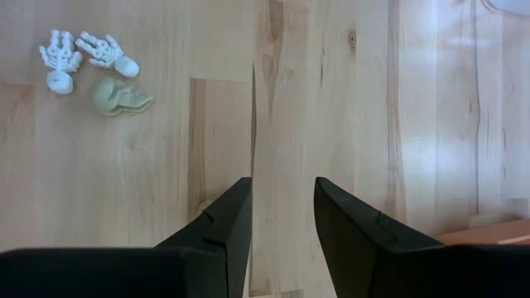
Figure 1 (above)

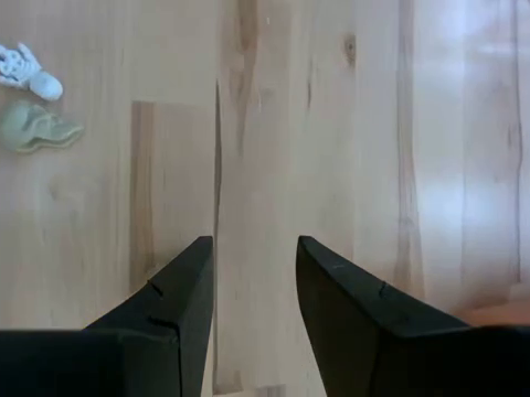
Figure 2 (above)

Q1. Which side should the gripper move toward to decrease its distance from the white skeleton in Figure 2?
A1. left

